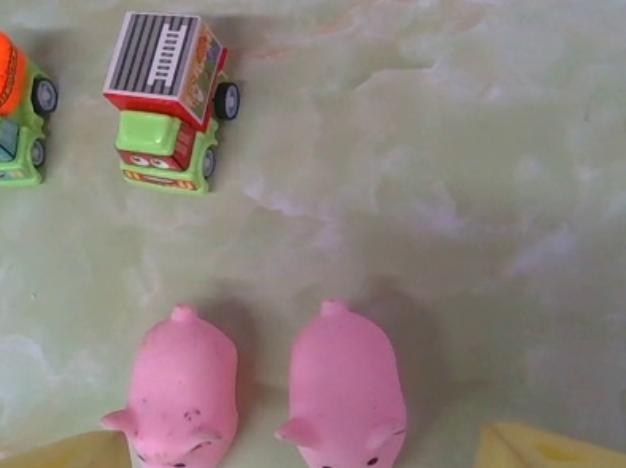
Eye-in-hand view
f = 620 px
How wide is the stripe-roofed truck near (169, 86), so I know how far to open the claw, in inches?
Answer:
That'd be about 1.8 inches.
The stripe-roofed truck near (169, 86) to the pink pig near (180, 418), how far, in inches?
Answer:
approx 3.7 inches
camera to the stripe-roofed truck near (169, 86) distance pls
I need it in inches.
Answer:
Around 7.2 inches.
